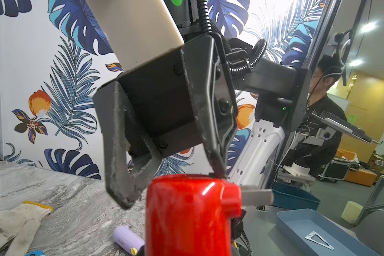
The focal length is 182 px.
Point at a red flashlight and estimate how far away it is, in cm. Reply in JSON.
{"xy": [186, 225], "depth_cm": 6.4}
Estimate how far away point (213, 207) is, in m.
0.07
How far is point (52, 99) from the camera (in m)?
0.64
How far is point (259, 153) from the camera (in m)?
0.40
